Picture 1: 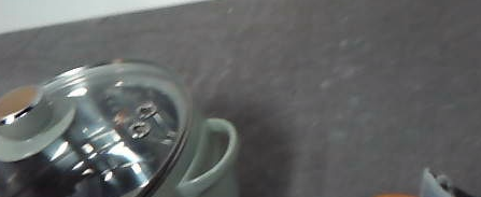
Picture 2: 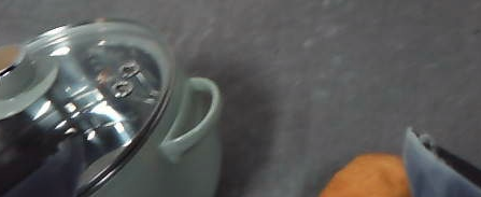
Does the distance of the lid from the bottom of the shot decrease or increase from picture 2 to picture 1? Decrease
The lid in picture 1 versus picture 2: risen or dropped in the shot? Dropped
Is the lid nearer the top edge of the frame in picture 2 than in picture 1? Yes
